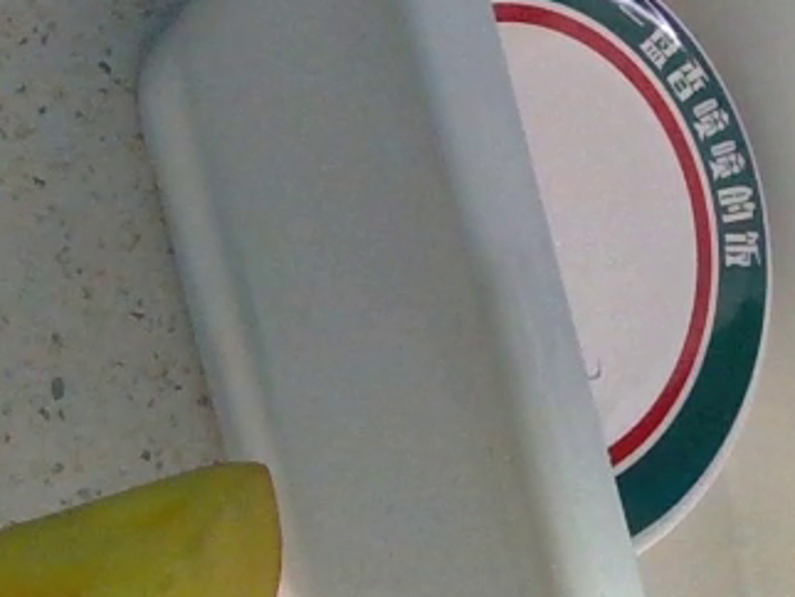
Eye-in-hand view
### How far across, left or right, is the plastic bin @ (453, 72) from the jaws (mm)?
11 millimeters left

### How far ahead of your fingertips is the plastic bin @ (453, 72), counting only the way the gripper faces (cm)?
4.1 centimeters

